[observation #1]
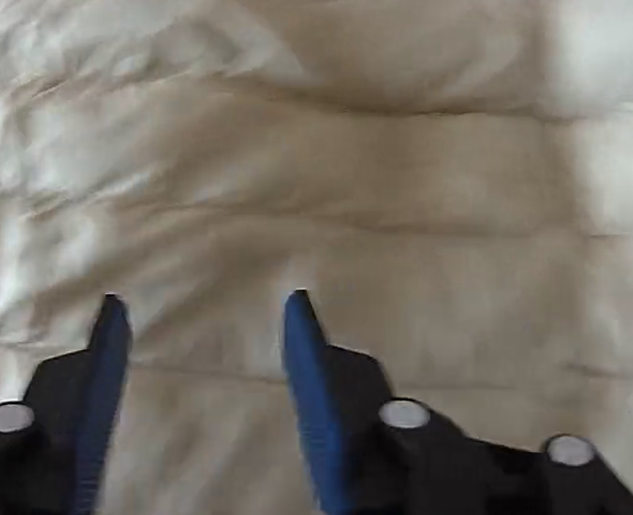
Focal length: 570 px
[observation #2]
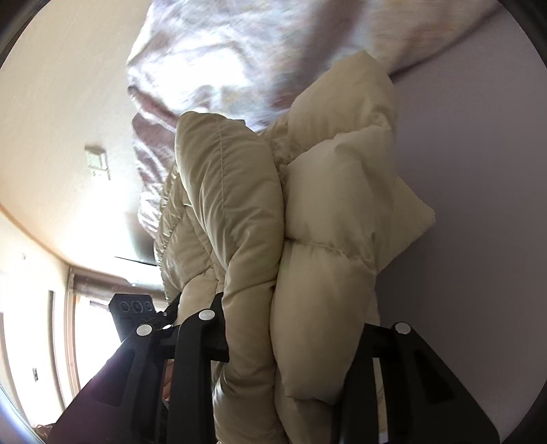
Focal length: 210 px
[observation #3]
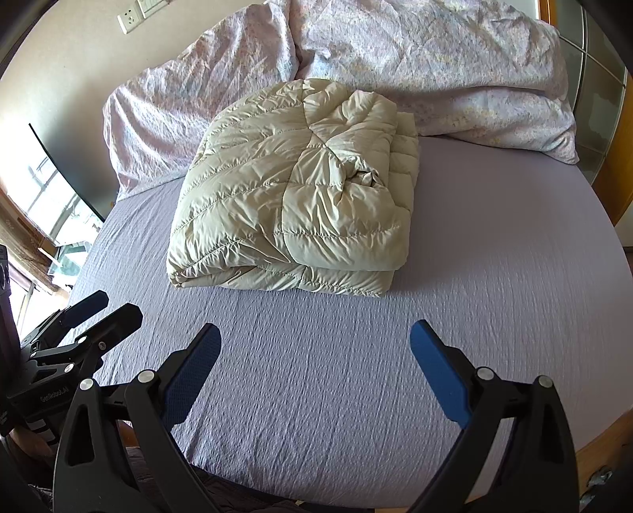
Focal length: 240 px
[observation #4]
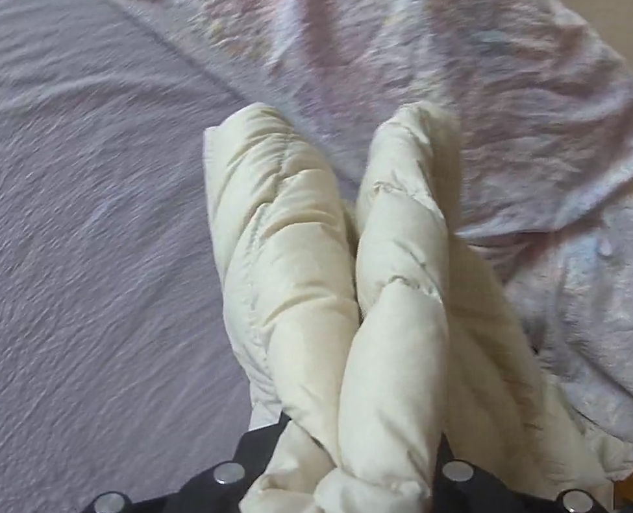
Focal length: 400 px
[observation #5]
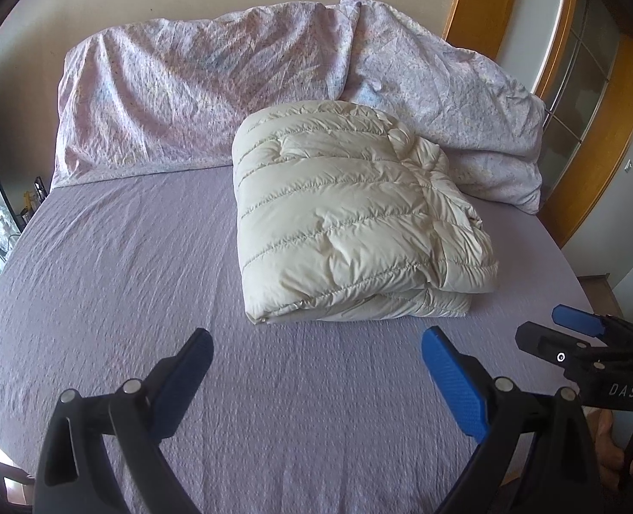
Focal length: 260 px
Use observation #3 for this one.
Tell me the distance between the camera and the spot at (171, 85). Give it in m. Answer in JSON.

{"answer_m": 0.340}

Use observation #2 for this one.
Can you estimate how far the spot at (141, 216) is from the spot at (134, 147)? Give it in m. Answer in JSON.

{"answer_m": 0.329}

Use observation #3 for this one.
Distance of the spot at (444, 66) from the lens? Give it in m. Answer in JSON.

{"answer_m": 0.260}

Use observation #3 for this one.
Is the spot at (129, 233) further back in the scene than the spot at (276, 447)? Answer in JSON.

{"answer": true}

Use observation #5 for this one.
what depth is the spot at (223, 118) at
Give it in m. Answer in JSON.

{"answer_m": 0.356}

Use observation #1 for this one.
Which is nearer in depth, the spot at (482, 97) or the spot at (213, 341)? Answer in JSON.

{"answer": "spot at (213, 341)"}

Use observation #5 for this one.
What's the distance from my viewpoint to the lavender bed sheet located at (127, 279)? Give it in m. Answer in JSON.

{"answer_m": 0.240}

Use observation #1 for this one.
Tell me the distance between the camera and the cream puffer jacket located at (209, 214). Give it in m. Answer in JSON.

{"answer_m": 0.183}

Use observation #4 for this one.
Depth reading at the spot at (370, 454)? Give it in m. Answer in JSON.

{"answer_m": 0.073}

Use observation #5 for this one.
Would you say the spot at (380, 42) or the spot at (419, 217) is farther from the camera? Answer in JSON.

{"answer": "spot at (380, 42)"}

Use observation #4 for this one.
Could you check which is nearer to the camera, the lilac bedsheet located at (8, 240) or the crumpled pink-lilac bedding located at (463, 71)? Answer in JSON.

{"answer": "lilac bedsheet"}

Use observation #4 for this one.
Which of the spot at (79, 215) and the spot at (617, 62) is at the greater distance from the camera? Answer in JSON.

{"answer": "spot at (617, 62)"}

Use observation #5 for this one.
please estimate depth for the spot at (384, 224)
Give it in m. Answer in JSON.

{"answer_m": 0.209}

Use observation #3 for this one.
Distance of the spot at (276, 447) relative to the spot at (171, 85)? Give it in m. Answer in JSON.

{"answer_m": 0.615}

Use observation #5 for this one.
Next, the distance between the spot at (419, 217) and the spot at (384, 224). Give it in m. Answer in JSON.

{"answer_m": 0.044}

